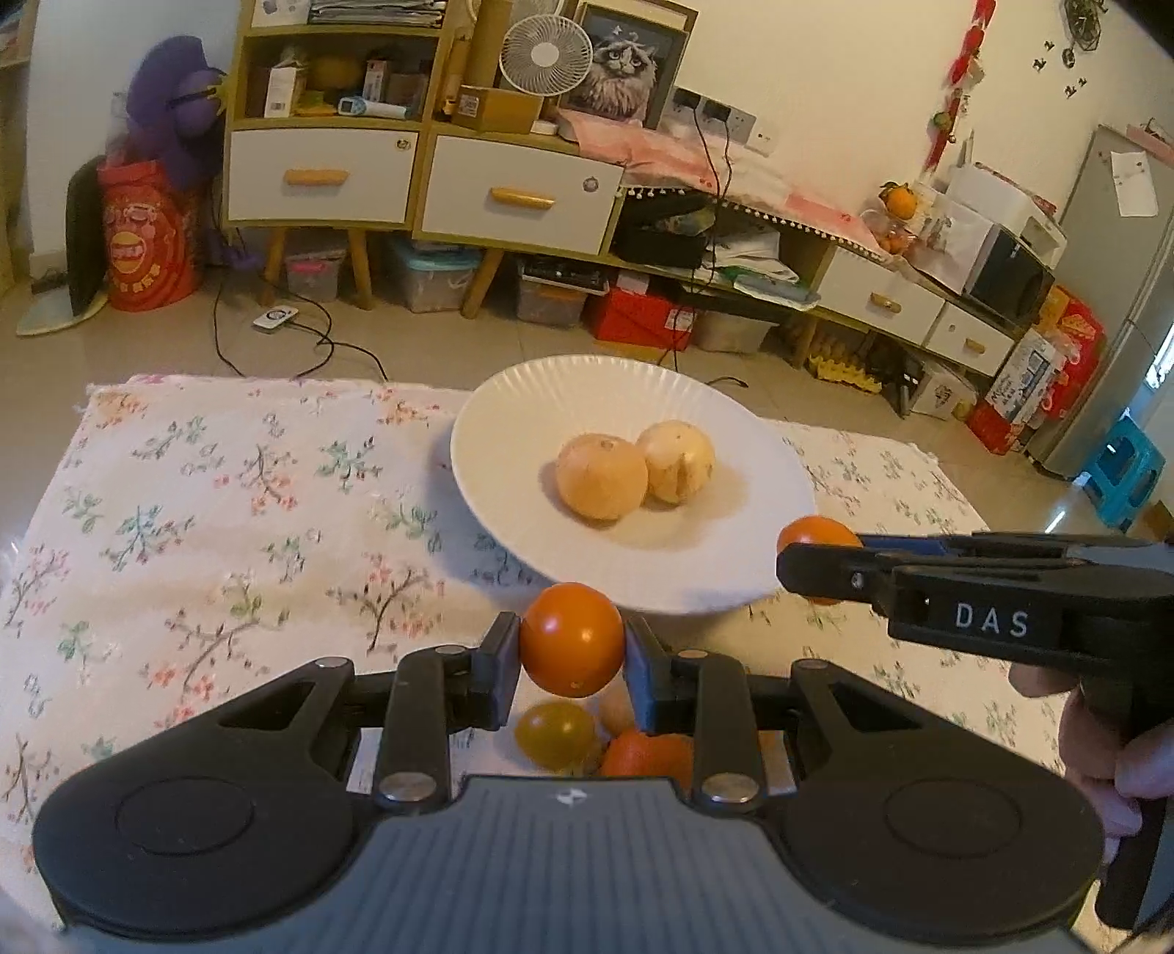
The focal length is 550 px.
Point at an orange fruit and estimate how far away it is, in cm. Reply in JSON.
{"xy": [572, 630], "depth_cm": 13.7}
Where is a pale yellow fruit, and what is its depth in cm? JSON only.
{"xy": [601, 472], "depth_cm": 28.4}
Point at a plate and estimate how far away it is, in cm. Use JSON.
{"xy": [703, 555], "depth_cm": 28.6}
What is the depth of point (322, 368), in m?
0.866
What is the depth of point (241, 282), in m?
0.953
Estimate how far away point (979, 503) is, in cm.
121.2
